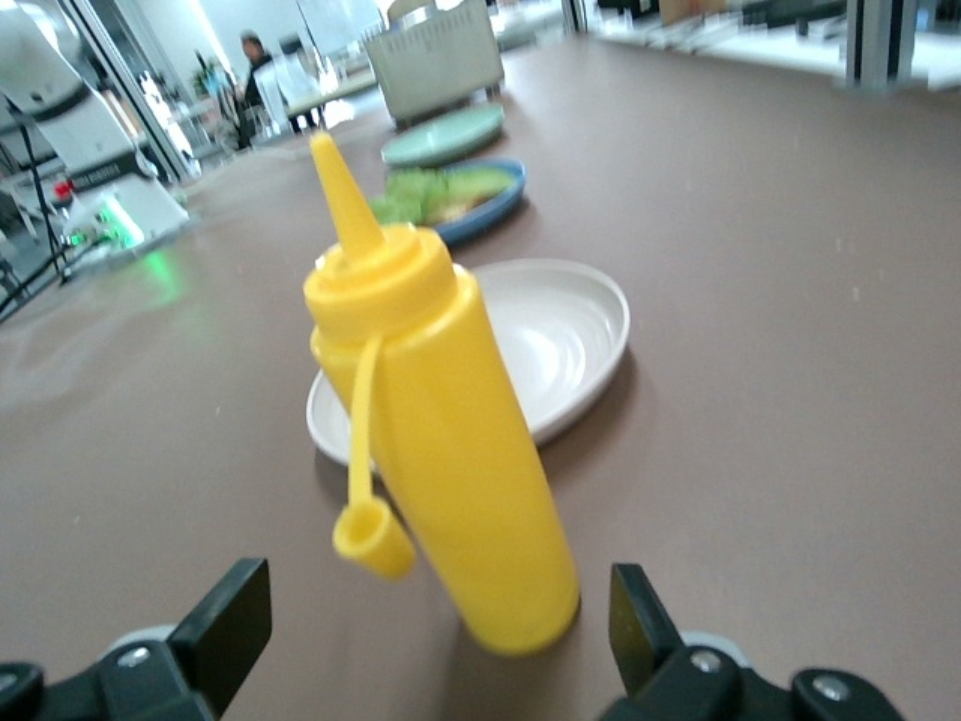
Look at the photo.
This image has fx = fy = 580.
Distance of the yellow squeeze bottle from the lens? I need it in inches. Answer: From where the picture was taken, the yellow squeeze bottle is about 5.8 inches away.
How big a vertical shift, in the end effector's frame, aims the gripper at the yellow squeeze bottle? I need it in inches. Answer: Measured in the wrist cam image, the yellow squeeze bottle's vertical distance from the end effector's aim line is 1.7 inches up.
